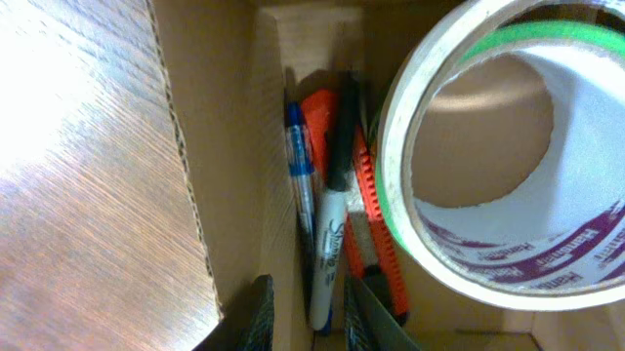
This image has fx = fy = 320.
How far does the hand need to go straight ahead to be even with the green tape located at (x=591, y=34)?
Approximately 26 mm.
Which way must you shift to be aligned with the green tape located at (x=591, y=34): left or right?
Right.
